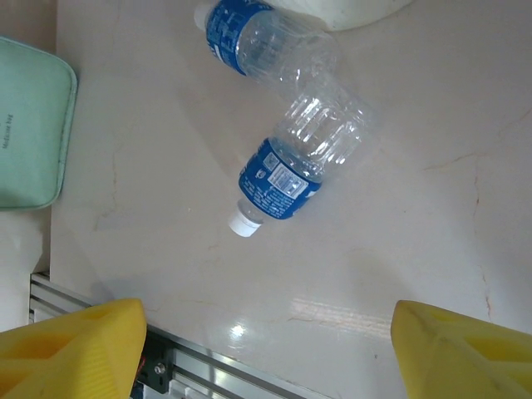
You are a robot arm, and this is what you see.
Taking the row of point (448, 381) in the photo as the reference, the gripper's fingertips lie above it.
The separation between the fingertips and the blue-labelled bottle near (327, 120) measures 18.4 cm.
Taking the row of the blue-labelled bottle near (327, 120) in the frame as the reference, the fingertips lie below it.
